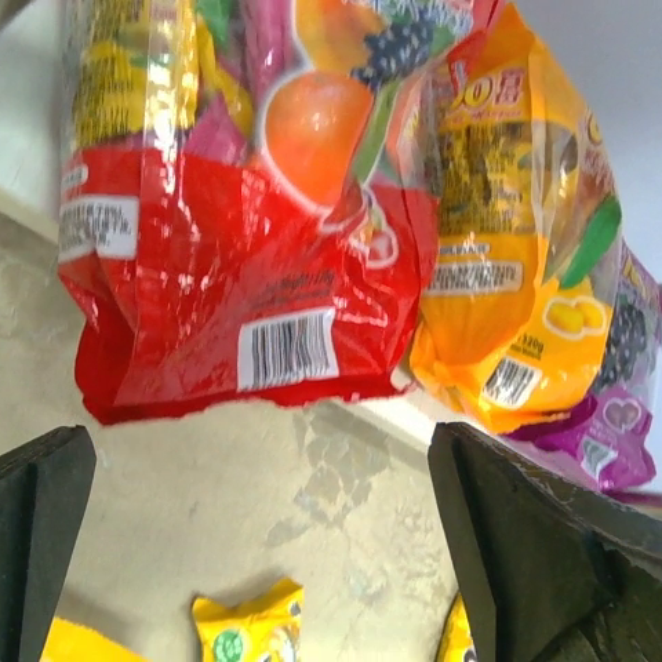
Camera view: the packet near (247, 633) left or right of the gripper?
1) right
2) left
2
fingertips—the purple pouch near (600, 435) distance?
1) 29.2 cm
2) 47.7 cm
3) 17.9 cm
4) 11.0 cm
1
